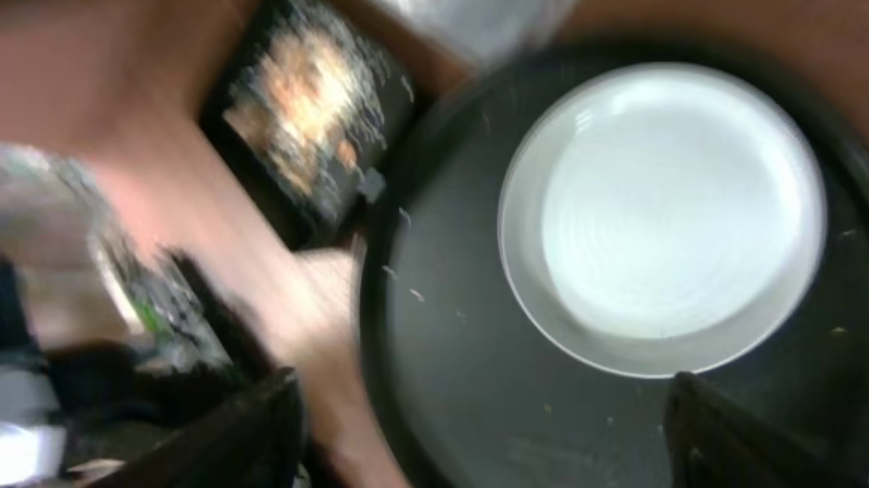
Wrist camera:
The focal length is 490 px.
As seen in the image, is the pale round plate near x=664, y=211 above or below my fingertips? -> In the image, the pale round plate near x=664, y=211 is above the fingertips.
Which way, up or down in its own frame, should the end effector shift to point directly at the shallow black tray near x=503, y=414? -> For pointing at the shallow black tray near x=503, y=414, the required vertical shift in the gripper's frame is down.
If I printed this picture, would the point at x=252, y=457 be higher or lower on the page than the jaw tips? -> The point at x=252, y=457 is lower in the picture.
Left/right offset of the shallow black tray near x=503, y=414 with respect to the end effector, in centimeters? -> For the shallow black tray near x=503, y=414: 1.7 centimeters to the right.
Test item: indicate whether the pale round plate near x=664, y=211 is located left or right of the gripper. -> Right, I think.
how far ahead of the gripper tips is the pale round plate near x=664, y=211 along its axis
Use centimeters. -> It's 20.4 centimeters.
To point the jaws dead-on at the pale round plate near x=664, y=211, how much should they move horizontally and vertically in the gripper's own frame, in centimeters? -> The alignment correction needed for the pale round plate near x=664, y=211 in gripper coordinates is 11.4 centimeters to the right and 5.2 centimeters down.
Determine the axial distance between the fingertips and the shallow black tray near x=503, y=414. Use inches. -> It's 7.1 inches.
